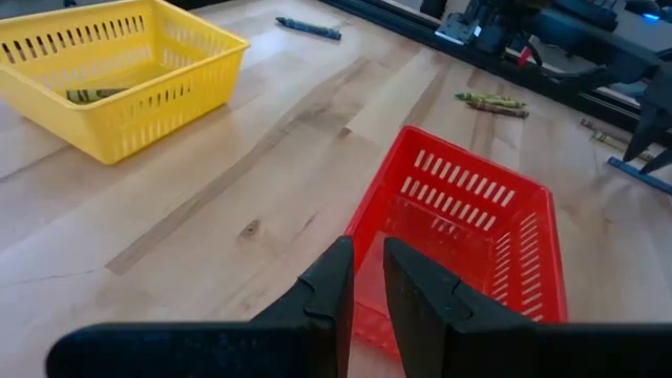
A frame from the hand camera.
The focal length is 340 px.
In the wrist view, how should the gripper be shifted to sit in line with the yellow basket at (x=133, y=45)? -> left by 19.4 centimetres, then up by 7.6 centimetres
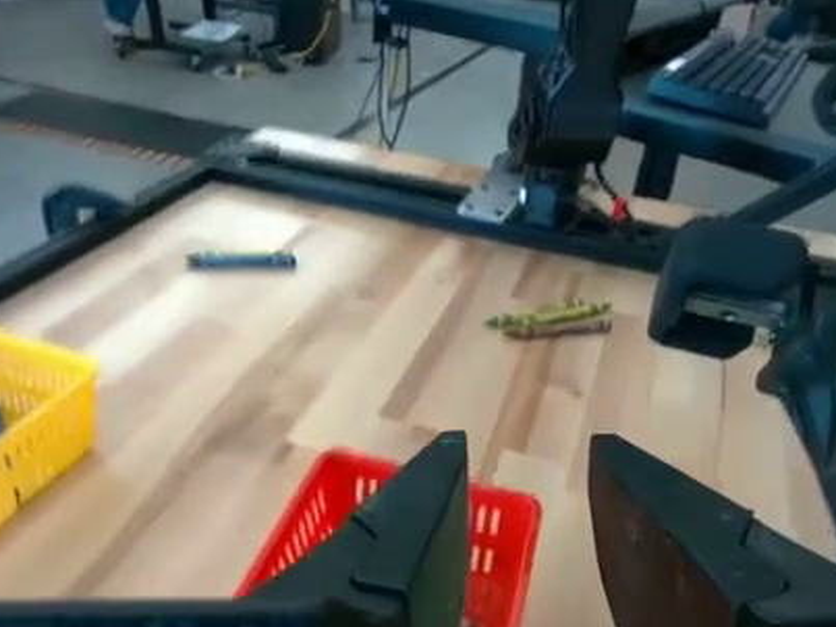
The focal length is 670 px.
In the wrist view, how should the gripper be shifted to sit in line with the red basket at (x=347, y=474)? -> left by 7.2 centimetres, then down by 11.8 centimetres
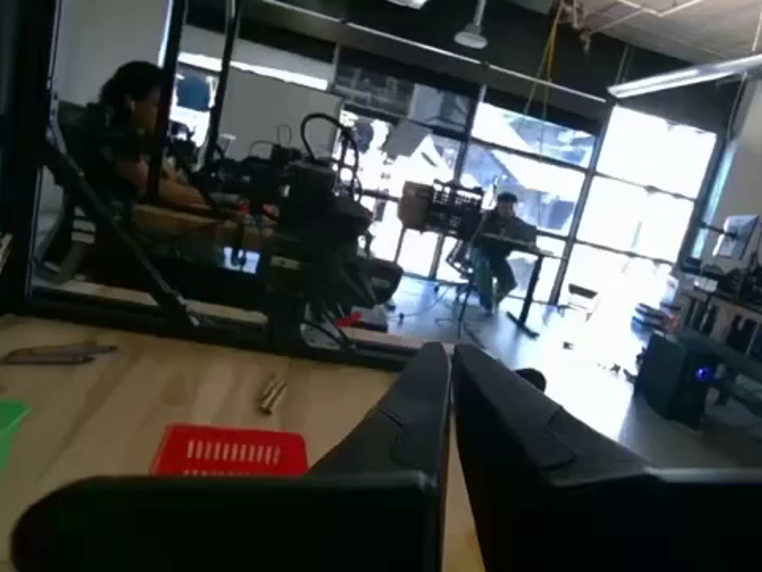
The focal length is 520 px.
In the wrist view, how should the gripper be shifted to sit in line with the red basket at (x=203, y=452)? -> left by 18.0 centimetres, then down by 22.3 centimetres
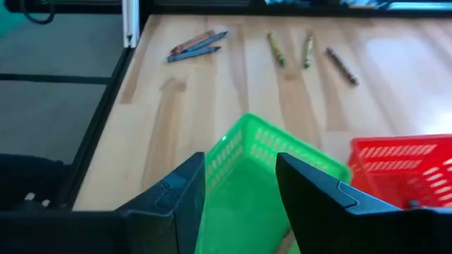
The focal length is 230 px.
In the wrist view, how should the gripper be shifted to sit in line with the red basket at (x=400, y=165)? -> right by 18.0 centimetres, then down by 7.0 centimetres
